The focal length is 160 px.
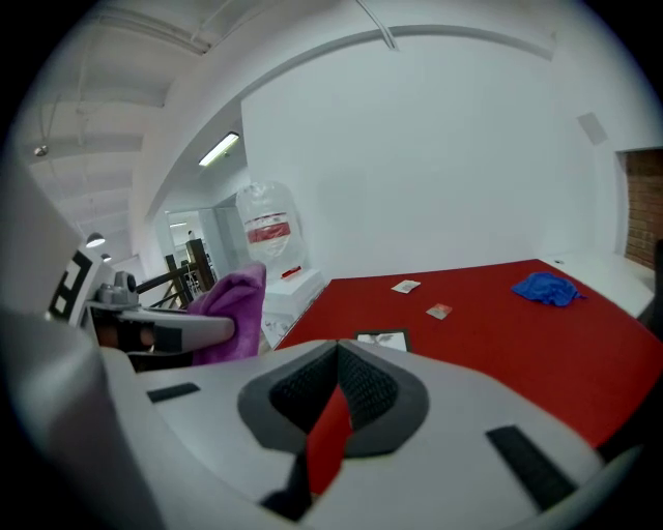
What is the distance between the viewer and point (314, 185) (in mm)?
783

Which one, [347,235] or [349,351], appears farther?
[347,235]

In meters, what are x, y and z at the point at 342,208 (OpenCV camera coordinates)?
(0.047, -0.280, 0.774)

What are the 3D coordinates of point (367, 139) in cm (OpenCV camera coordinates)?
(16.3, -59.5, 62.5)

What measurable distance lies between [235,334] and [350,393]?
0.406ft

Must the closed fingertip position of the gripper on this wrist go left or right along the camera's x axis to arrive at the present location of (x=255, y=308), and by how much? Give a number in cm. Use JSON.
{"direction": "left", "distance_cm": 7.2}

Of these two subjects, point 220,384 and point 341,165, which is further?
point 341,165

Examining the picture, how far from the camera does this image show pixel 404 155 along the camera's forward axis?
1.963 ft

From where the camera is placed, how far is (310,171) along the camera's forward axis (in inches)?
30.11

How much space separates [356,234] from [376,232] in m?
0.10

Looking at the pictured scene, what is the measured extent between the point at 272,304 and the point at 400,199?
76.8 centimetres

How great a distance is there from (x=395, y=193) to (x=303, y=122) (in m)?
0.64

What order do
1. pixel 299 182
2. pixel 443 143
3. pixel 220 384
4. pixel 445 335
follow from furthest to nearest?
pixel 299 182 > pixel 443 143 > pixel 445 335 > pixel 220 384

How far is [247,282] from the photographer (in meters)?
0.13

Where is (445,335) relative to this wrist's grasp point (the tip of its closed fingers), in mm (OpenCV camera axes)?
(302, 138, 229)

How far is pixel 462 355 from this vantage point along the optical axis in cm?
26.3

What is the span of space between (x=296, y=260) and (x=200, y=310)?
0.63m

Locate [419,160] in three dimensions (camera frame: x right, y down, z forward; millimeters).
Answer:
(390, -466, 584)

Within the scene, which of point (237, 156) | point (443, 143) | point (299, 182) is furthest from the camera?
point (237, 156)

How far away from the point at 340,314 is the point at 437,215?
618 millimetres

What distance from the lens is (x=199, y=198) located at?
3121 mm

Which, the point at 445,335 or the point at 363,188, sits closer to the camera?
the point at 445,335

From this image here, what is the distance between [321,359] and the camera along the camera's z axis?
8.2 cm

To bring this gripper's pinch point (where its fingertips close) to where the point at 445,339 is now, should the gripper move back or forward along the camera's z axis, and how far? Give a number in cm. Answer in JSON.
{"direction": "forward", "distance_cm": 21.9}

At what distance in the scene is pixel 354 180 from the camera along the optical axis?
0.71 metres

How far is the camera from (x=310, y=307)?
651 mm

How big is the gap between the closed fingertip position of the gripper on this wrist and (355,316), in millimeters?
453
